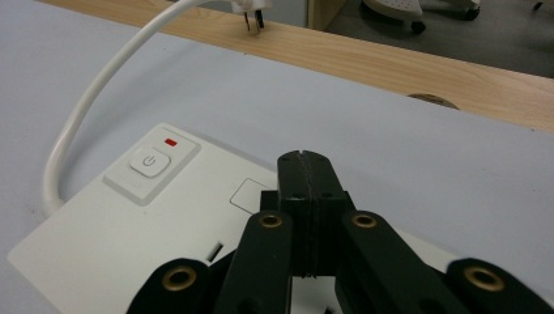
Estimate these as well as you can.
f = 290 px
> What's the actual width across the power button near (x=150, y=161), in millimetres?
around 12 millimetres
> From where this photo was taken, how far away is the power button near (x=150, y=161), in millimetres?
around 129 millimetres
